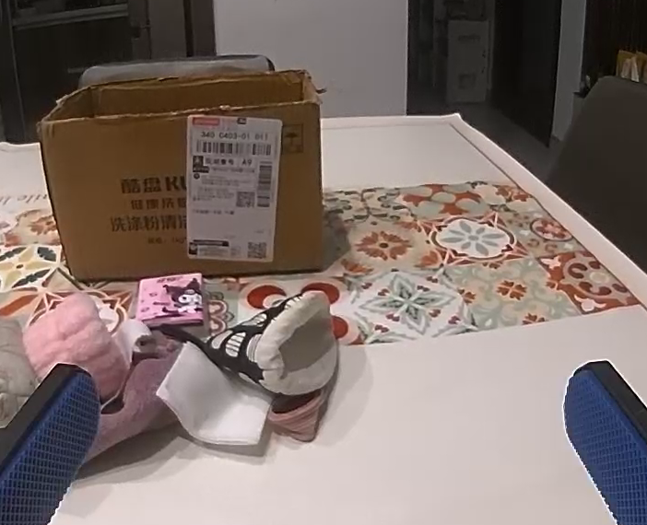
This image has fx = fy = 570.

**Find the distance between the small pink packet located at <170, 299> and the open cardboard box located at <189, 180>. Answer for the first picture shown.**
It comes to 9.7 cm.

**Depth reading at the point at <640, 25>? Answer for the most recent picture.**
Depth: 233.2 cm.

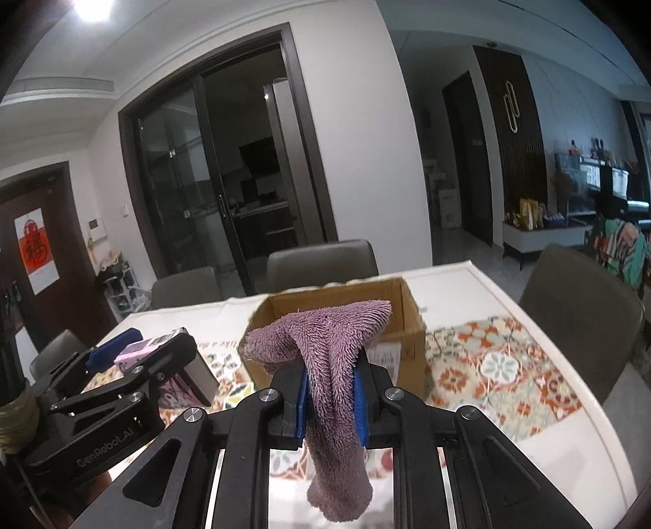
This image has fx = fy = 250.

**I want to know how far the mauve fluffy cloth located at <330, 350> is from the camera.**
Maybe 10.4 cm.

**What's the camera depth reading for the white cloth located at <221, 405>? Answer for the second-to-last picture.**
Looks like 33.3 cm.

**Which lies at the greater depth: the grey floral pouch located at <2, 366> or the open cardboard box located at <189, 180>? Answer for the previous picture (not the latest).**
The open cardboard box lies farther out.

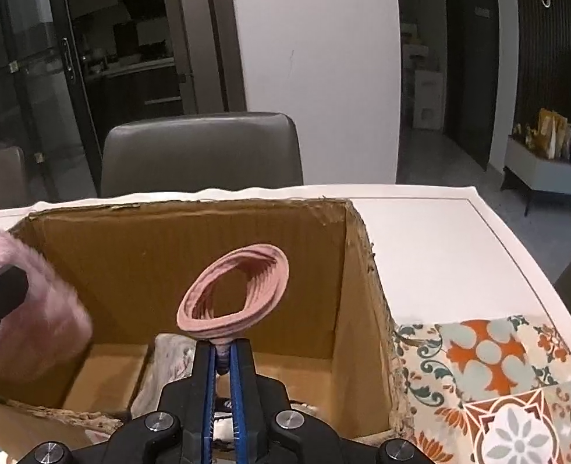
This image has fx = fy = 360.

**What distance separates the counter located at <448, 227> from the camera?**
Depth: 45.7 cm.

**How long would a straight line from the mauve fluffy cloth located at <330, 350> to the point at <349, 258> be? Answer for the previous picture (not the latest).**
~68.0 cm

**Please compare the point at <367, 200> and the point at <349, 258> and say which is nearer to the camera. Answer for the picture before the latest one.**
Should be the point at <349, 258>.

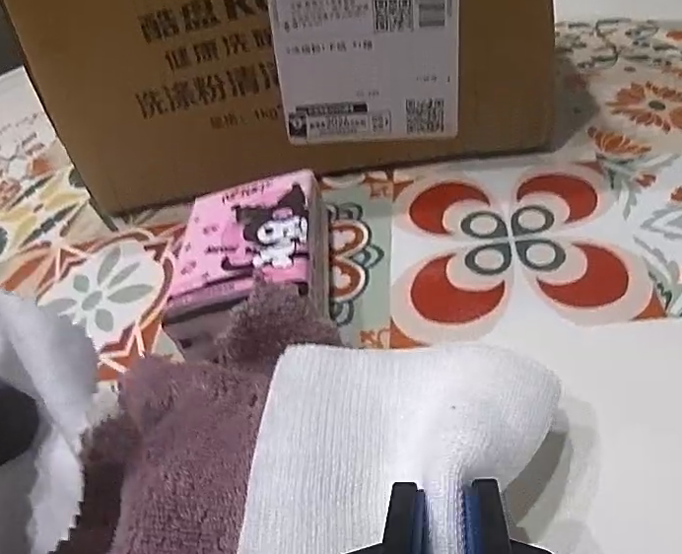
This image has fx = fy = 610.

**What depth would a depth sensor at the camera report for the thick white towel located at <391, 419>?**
13.9 cm from the camera.

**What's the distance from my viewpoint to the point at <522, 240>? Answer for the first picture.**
Around 53.2 cm.

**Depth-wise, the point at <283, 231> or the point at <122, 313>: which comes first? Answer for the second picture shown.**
The point at <122, 313> is in front.

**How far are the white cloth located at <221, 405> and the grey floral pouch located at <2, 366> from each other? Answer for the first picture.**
Roughly 13.1 cm.

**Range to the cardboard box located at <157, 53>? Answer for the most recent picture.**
The camera is 23.7 cm from the cardboard box located at <157, 53>.

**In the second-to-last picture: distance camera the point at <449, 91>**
Close to 290.8 cm.

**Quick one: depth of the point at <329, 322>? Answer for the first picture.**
Around 37.9 cm.

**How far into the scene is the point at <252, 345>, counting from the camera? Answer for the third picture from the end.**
Around 13.5 cm.

